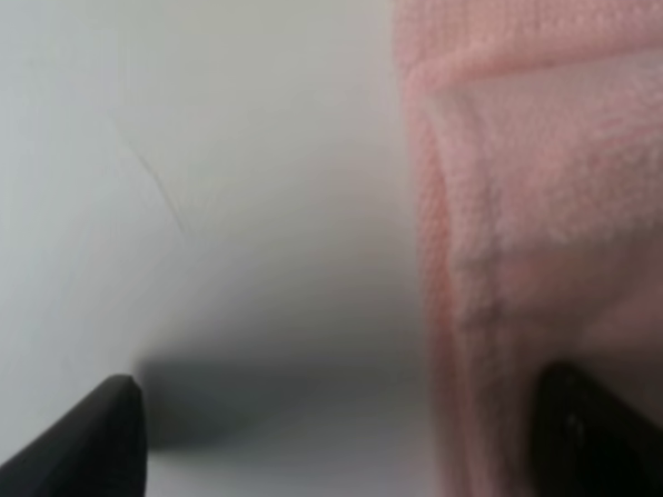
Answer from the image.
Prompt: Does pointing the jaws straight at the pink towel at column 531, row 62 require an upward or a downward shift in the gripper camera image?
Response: Up, in the camera frame.

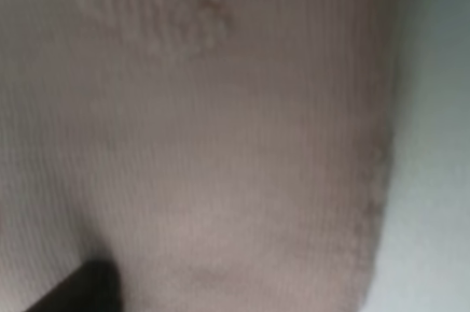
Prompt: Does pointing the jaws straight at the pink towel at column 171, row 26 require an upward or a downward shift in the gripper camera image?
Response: Up, in the camera frame.

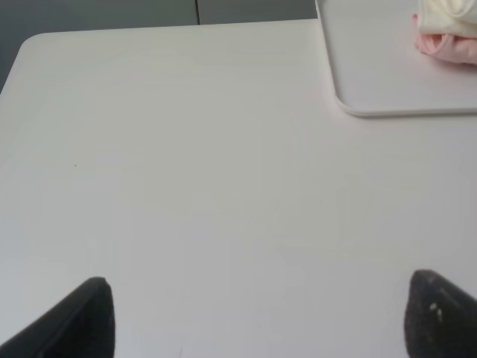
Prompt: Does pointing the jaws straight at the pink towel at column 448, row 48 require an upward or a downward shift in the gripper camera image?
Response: Up, in the camera frame.

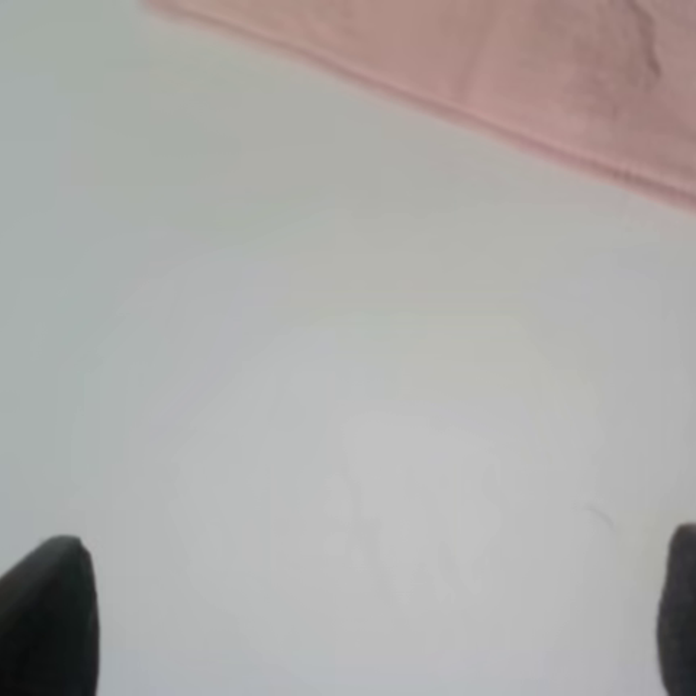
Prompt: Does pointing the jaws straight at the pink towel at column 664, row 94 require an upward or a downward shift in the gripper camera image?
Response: Up, in the camera frame.

